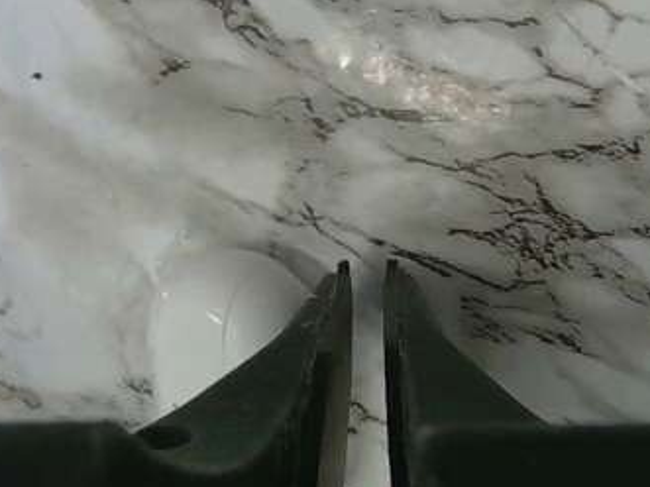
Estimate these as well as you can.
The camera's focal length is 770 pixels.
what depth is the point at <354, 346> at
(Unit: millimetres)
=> About 164 millimetres from the camera.
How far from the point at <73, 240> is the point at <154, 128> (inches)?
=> Approximately 1.7 inches.
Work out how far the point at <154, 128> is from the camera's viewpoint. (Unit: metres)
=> I'd say 0.167 metres.
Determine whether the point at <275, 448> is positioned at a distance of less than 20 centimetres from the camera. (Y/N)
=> Y
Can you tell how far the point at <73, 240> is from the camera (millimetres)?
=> The camera is 193 millimetres from the point at <73, 240>.
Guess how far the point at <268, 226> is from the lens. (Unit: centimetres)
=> Looks like 16.3 centimetres.
